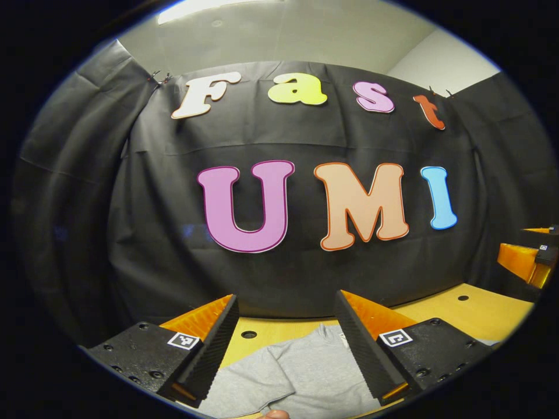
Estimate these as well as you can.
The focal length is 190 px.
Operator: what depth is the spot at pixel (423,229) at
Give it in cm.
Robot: 51.3 centimetres
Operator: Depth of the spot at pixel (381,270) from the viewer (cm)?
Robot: 54.8 centimetres
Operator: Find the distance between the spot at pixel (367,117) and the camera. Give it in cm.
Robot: 60.5 centimetres
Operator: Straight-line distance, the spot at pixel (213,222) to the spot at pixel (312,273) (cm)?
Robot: 38.4 centimetres
